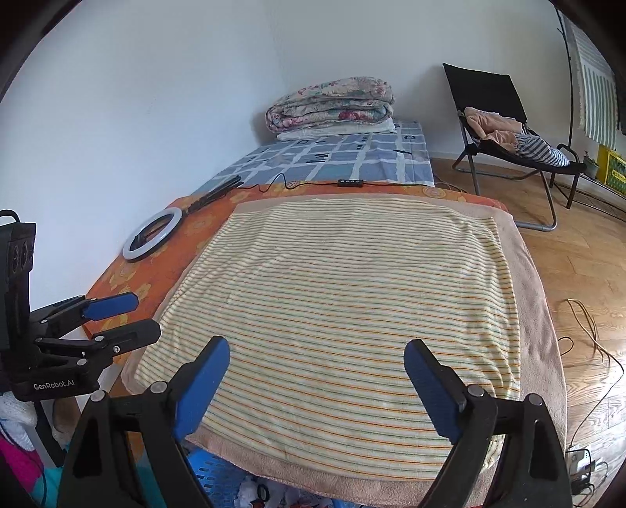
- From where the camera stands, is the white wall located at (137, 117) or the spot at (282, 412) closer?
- the spot at (282, 412)
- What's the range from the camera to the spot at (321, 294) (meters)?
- approximately 0.344 meters
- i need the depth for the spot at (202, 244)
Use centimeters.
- approximately 54.3 centimeters
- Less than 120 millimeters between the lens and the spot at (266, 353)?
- nope
